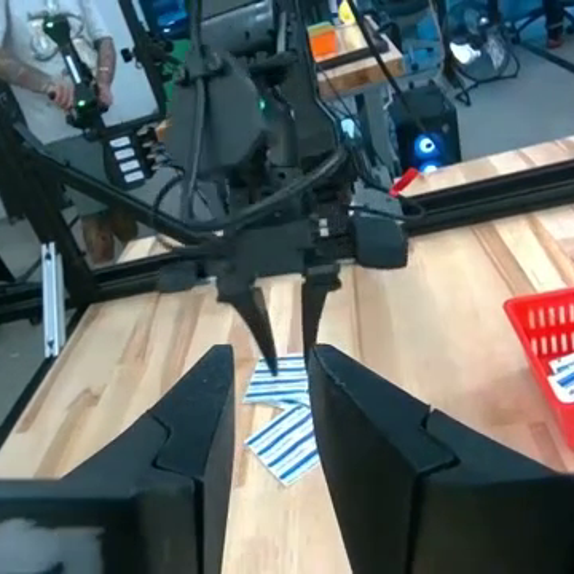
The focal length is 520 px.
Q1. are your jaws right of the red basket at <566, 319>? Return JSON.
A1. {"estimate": false}

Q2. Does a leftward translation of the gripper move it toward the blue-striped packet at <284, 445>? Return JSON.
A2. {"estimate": false}

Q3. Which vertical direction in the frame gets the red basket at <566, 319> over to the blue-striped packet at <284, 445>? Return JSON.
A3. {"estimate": "down"}

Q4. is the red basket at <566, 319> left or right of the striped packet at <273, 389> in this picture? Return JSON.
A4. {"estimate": "right"}

